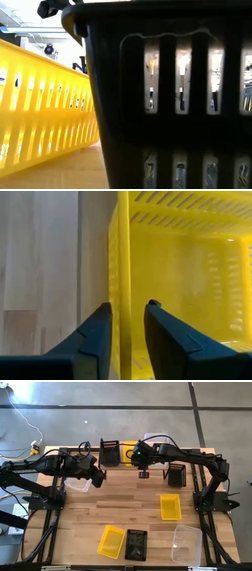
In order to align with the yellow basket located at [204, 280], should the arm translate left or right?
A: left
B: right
B: right
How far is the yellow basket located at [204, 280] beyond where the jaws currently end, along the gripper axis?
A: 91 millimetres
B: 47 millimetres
A: 91 millimetres
